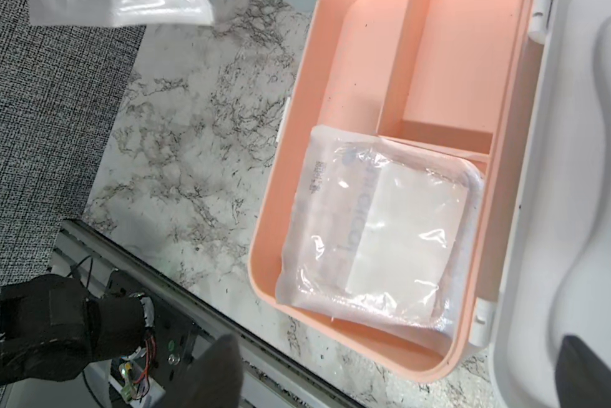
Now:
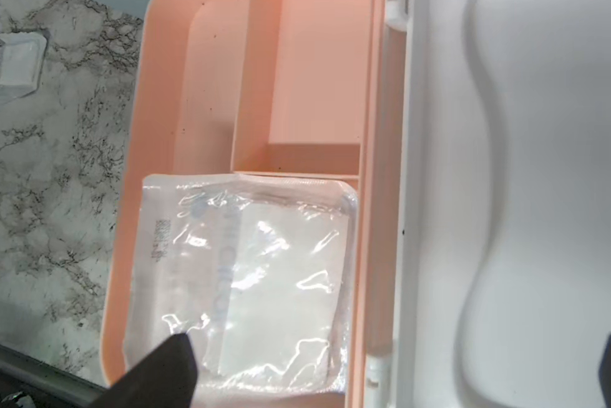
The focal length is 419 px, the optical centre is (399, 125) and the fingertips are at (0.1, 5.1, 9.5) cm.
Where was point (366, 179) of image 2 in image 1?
[495, 158]
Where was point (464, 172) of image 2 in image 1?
[577, 168]
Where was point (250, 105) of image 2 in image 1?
[396, 85]
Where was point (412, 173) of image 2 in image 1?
[533, 161]
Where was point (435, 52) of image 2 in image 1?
[565, 65]
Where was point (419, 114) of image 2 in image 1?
[545, 114]
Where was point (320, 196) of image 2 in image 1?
[445, 168]
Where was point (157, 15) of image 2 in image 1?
[326, 3]
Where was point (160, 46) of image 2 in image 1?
[324, 28]
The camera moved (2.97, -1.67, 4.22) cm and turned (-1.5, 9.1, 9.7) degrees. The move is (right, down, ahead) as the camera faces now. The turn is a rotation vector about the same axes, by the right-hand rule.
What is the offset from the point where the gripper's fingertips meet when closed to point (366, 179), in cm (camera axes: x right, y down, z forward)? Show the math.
Same point in image 1: (495, 158)
Lens distortion: small
With the camera's turn undone = (495, 158) rotated by (1.5, -9.1, -9.7) degrees = (430, 136)
Parallax in x = 430 - 366 = 64 px
Pixels from centre = 430 - 399 = 31 px
Depth = (focal length * move right - pixels from centre * move ahead) / parallax = (419 * 2.97 - 31 * 4.22) / 64 = (1244.43 - 130.82) / 64 = 1113.61 / 64 = 17.4 cm
Right of the camera = (x - centre x) * depth / focal length = (366 - 399) * 17.4 / 419 = -1.4 cm
Down from the camera = (y - centre y) * depth / focal length = (179 - 125) * 17.4 / 419 = 2.2 cm
From the fingertips = (right, down, depth) - fingertips = (-1.4, 2.2, 17.4) - (0.1, 5.1, 9.5) = (-1.5, -2.9, 7.9) cm
Between the fingers? no
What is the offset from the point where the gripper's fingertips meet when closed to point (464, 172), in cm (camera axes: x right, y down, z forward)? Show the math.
Same point in image 1: (577, 168)
Lens distortion: small
With the camera's turn undone = (577, 168) rotated by (1.5, -9.1, -9.7) degrees = (506, 132)
Parallax in x = 506 - 464 = 42 px
Pixels from centre = 506 - 399 = 107 px
Depth = (focal length * move right - pixels from centre * move ahead) / parallax = (419 * 2.97 - 107 * 4.22) / 42 = (1244.43 - 451.54) / 42 = 792.89 / 42 = 18.9 cm
Right of the camera: about 2.9 cm
Down from the camera: about 1.9 cm
From the fingertips = (right, down, depth) - fingertips = (2.9, 1.9, 18.9) - (0.1, 5.1, 9.5) = (2.8, -3.2, 9.4) cm
Between the fingers? no
